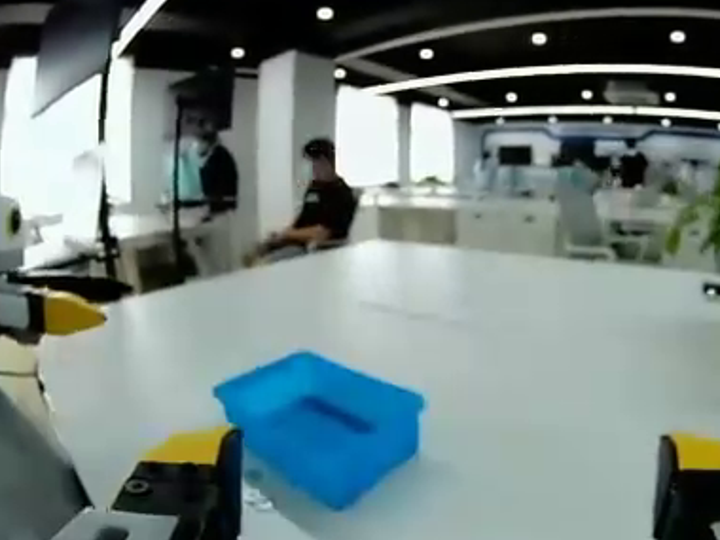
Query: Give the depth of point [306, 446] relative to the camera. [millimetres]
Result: around 349 mm
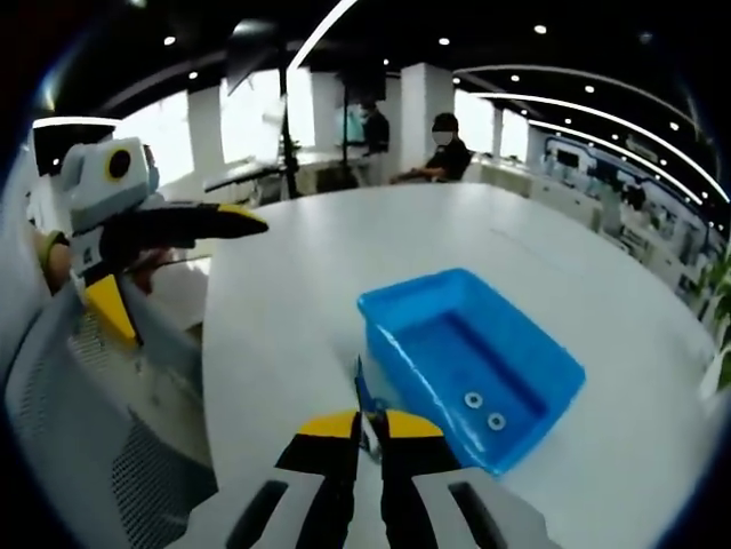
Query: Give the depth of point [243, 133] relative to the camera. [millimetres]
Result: around 2779 mm
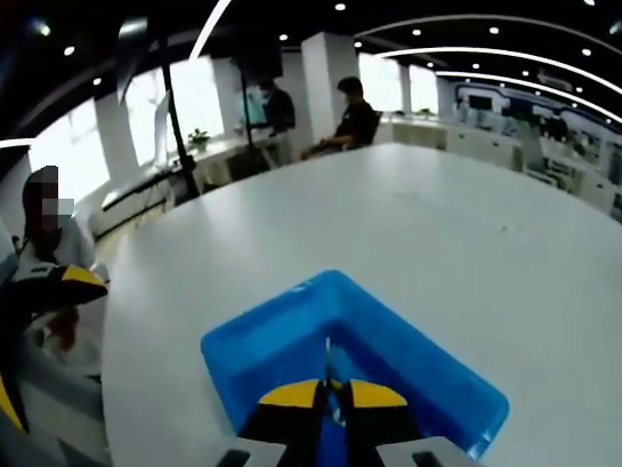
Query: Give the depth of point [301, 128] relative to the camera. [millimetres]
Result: around 3994 mm
